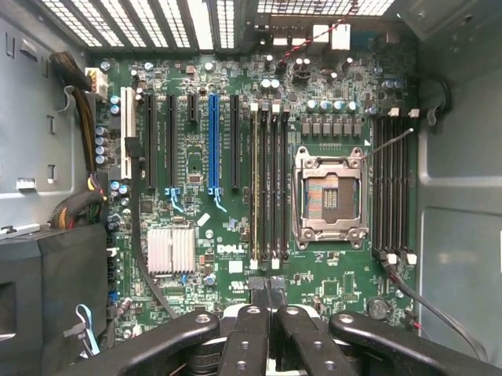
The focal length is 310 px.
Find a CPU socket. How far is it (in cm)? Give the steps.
Location: (330, 184)
Opposite edges: (329, 157), (329, 240)
Size in the image = 240 - 157 = 83 px
Actual size ~ 8.5 cm
Distance from the camera = focal length * actual size / size in the image = 310 * 8.5 / 83 = 31.7 cm
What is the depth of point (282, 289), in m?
0.142
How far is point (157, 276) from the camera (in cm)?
30.4
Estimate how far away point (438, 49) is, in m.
0.286
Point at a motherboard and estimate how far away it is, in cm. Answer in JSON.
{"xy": [265, 184], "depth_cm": 31.1}
